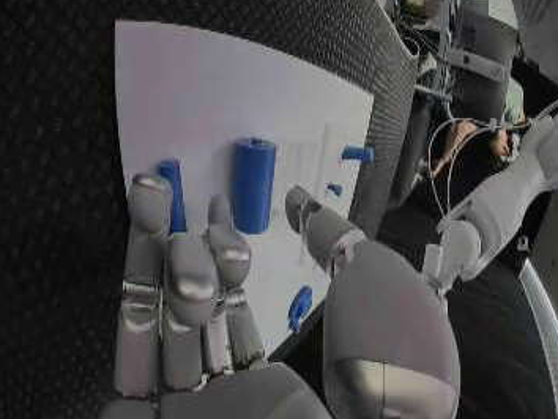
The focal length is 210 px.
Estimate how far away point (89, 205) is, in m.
0.103
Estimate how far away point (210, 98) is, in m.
0.135
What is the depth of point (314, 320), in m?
0.536
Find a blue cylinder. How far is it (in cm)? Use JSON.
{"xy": [254, 161], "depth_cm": 15.1}
